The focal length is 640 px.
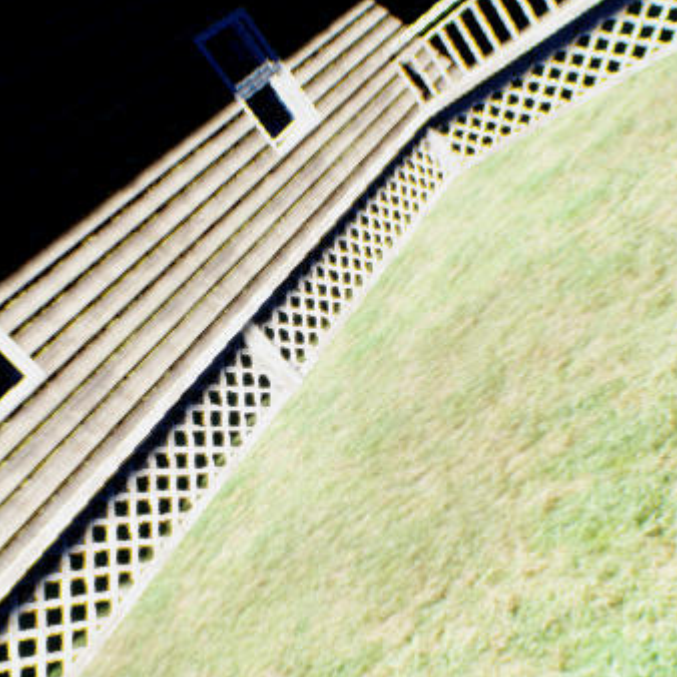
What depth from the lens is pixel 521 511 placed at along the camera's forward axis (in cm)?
341

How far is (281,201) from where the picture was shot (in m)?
7.74

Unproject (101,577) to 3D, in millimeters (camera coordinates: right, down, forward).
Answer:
(-2533, 2548, 6356)

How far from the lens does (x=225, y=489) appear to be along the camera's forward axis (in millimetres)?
6165

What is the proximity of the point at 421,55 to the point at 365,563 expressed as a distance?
8.75 metres

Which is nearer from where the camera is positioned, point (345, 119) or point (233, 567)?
point (233, 567)

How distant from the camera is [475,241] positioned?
7.37 metres

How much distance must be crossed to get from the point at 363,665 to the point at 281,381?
13.8 feet

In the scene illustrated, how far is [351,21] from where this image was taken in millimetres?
9497

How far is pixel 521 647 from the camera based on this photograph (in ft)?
8.90

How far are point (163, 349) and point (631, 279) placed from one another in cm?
403

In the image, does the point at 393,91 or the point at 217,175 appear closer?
the point at 217,175

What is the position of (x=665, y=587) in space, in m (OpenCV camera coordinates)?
(1.27, 0.99, 2.58)

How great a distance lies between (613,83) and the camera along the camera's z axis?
8.74 meters

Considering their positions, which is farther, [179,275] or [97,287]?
[179,275]

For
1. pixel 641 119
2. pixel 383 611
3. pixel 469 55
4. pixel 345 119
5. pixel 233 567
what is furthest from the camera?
pixel 469 55

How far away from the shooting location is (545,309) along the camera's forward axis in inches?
200

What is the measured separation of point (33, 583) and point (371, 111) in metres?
7.36

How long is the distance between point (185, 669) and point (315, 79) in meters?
7.26

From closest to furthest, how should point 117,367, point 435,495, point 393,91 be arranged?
1. point 435,495
2. point 117,367
3. point 393,91

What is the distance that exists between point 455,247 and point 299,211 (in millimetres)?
1882

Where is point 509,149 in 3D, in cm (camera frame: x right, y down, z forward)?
(232, -257, 960)

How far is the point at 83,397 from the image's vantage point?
5.51 metres
